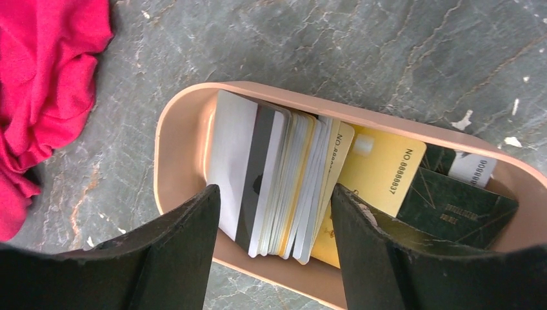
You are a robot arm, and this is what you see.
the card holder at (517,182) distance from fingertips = 11.7 centimetres
